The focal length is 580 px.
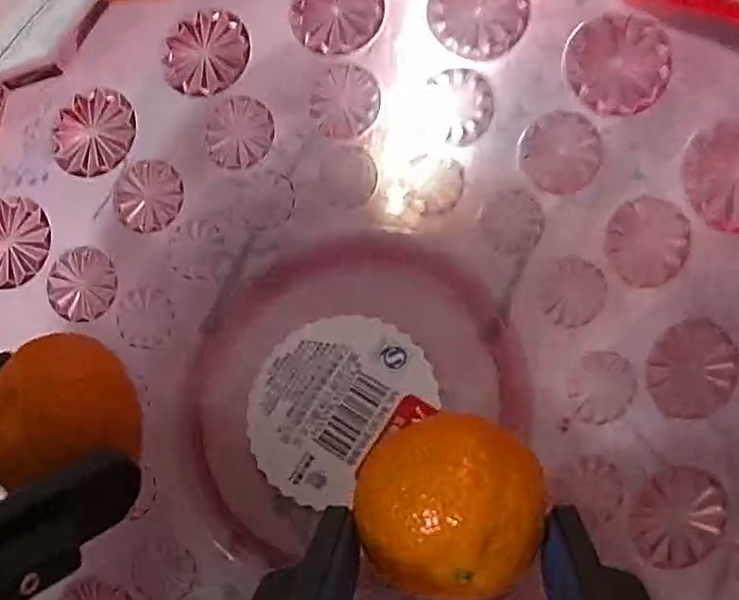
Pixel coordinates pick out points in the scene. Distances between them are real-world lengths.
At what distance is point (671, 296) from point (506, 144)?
0.207ft

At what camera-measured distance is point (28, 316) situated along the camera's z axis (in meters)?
0.16

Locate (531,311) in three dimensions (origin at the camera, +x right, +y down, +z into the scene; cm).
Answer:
(4.3, 0.3, 15.1)

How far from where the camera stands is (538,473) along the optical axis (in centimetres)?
10.5

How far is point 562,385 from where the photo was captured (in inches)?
5.51

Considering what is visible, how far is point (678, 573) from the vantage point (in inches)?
3.80

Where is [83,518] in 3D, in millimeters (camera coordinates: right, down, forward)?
(-61, 43, 104)

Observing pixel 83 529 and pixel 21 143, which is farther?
pixel 21 143

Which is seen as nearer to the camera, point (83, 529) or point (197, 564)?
point (83, 529)

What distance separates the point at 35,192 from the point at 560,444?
17.2cm

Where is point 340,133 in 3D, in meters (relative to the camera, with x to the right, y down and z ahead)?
(-0.010, -0.051, 0.173)

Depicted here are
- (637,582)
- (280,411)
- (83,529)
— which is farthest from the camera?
(280,411)

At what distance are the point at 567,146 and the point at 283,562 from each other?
0.442 feet

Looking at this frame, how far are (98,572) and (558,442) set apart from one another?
0.416ft

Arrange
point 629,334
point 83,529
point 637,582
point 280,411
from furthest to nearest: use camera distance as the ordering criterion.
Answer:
point 280,411 → point 629,334 → point 83,529 → point 637,582

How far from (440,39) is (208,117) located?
0.07 meters

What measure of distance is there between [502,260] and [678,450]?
0.07 m

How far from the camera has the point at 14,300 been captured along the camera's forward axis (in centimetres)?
15.5

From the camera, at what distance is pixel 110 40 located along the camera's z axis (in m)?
0.16

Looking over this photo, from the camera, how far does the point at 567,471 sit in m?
0.13

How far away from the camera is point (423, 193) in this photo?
168mm

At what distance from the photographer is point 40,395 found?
117 millimetres

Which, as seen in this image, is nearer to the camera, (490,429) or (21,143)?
(490,429)
